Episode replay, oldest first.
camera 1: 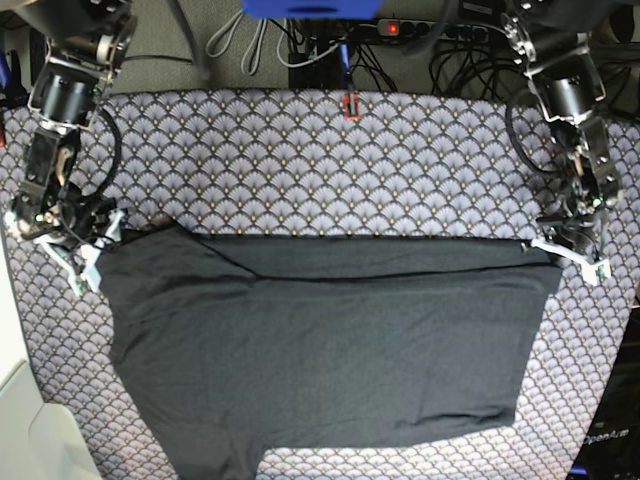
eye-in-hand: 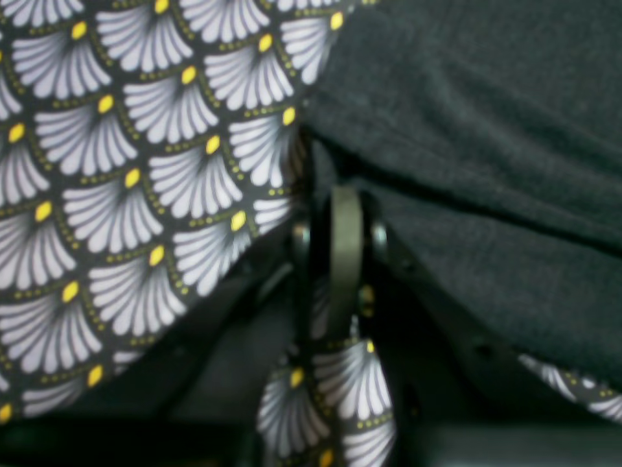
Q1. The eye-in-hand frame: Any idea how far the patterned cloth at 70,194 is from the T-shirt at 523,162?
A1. 15.4 centimeters.

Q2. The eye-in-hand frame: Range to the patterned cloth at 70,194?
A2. 11.5 centimeters.

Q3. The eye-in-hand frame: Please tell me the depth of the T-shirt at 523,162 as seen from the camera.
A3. 12.4 centimeters.

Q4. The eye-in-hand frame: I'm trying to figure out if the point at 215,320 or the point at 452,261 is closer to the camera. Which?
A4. The point at 215,320.

